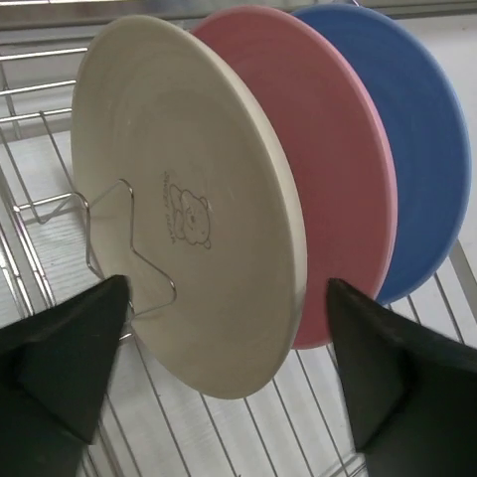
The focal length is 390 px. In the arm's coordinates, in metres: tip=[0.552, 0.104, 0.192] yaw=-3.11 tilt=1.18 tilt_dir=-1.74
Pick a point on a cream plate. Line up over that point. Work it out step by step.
Cream plate: at (168, 121)
Going straight down, the gripper lands at: (167, 304)
Gap right in the picture ≈ -0.018 m
Gap up in the picture ≈ 0.082 m
Picture right, in the arm's axes = (cos(yaw), sin(yaw)) = (cos(-3.11), sin(-3.11)) = (-1.000, -0.032)
Picture up, in the arm's axes = (-sin(yaw), cos(yaw)) = (0.032, -1.000)
Move = gap right · picture right + gap up · picture up = -0.018 · (-1.000, -0.032) + 0.082 · (0.032, -1.000) = (0.021, -0.081) m
Target = tip + move = (0.552, 0.104) + (0.021, -0.081) = (0.573, 0.023) m
Length of the move = √(0.021² + (-0.081)²) = 0.084 m
Already lined up (within 0.02 m)? 0.084 ≥ 0.02, so no
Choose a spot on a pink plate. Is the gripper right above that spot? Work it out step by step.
Pink plate: at (316, 101)
Going straight down, the gripper lands at: (167, 304)
Gap right in the picture ≈ 0.039 m
Gap up in the picture ≈ 0.085 m
Picture right, in the arm's axes = (cos(yaw), sin(yaw)) = (cos(-3.11), sin(-3.11)) = (-1.000, -0.032)
Picture up, in the arm's axes = (-sin(yaw), cos(yaw)) = (0.032, -1.000)
Move = gap right · picture right + gap up · picture up = 0.039 · (-1.000, -0.032) + 0.085 · (0.032, -1.000) = (-0.036, -0.086) m
Target = tip + move = (0.552, 0.104) + (-0.036, -0.086) = (0.516, 0.018) m
Length of the move = √((-0.036)² + (-0.086)²) = 0.093 m
Lined up (within 0.02 m)? 0.093 ≥ 0.02, so no
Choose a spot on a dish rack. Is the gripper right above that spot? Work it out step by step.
Dish rack: at (20, 50)
Going straight down, the gripper lands at: (167, 304)
Gap right in the picture ≈ -0.106 m
Gap up in the picture ≈ 0.200 m
Picture right, in the arm's axes = (cos(yaw), sin(yaw)) = (cos(-3.11), sin(-3.11)) = (-1.000, -0.032)
Picture up, in the arm's axes = (-sin(yaw), cos(yaw)) = (0.032, -1.000)
Move = gap right · picture right + gap up · picture up = -0.106 · (-1.000, -0.032) + 0.200 · (0.032, -1.000) = (0.112, -0.197) m
Target = tip + move = (0.552, 0.104) + (0.112, -0.197) = (0.664, -0.093) m
Length of the move = √(0.112² + (-0.197)²) = 0.227 m
Lined up (within 0.02 m)? 0.227 ≥ 0.02, so no
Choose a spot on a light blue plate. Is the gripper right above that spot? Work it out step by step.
Light blue plate: at (412, 94)
Going straight down, the gripper lands at: (167, 304)
Gap right in the picture ≈ 0.099 m
Gap up in the picture ≈ 0.105 m
Picture right, in the arm's axes = (cos(yaw), sin(yaw)) = (cos(-3.11), sin(-3.11)) = (-1.000, -0.032)
Picture up, in the arm's axes = (-sin(yaw), cos(yaw)) = (0.032, -1.000)
Move = gap right · picture right + gap up · picture up = 0.099 · (-1.000, -0.032) + 0.105 · (0.032, -1.000) = (-0.096, -0.108) m
Target = tip + move = (0.552, 0.104) + (-0.096, -0.108) = (0.456, -0.004) m
Length of the move = √((-0.096)² + (-0.108)²) = 0.144 m
Lined up (within 0.02 m)? 0.144 ≥ 0.02, so no
